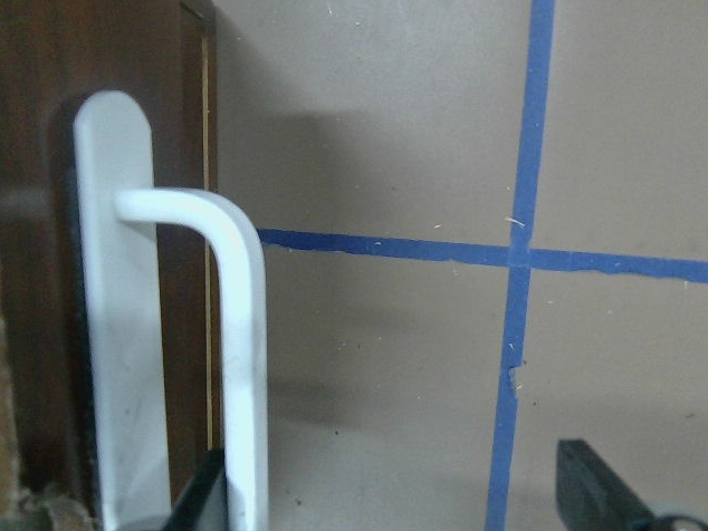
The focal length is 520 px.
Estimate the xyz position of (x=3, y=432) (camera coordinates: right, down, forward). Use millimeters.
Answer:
(-81, 39, 120)

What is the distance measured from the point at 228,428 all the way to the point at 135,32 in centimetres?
12.4

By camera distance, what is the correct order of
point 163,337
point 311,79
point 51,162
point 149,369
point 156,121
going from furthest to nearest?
point 311,79
point 163,337
point 156,121
point 149,369
point 51,162

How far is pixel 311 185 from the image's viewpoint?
0.268m

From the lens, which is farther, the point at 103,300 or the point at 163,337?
the point at 163,337

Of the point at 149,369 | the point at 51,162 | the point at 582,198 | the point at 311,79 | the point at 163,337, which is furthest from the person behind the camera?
the point at 311,79

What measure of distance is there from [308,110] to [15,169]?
16.4 cm

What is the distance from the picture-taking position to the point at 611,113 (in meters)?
0.227

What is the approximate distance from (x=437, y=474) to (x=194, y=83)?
23.7cm

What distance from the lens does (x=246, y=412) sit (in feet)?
0.427

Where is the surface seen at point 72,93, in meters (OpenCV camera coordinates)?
(-0.073, -0.045, 0.134)

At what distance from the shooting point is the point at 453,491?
274 millimetres

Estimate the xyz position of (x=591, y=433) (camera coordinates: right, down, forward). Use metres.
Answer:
(0.116, 0.082, 0.251)

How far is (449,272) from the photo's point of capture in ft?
0.842

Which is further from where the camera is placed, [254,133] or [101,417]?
[254,133]

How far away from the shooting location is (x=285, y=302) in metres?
0.282

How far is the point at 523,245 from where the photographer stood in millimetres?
246

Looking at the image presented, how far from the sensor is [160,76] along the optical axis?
17.8 cm

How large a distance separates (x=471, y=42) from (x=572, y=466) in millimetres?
187

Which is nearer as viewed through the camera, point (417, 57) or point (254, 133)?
point (417, 57)

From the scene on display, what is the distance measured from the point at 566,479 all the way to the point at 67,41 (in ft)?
0.570

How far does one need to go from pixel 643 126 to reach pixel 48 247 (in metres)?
0.231

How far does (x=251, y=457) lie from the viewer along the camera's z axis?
13.1 centimetres
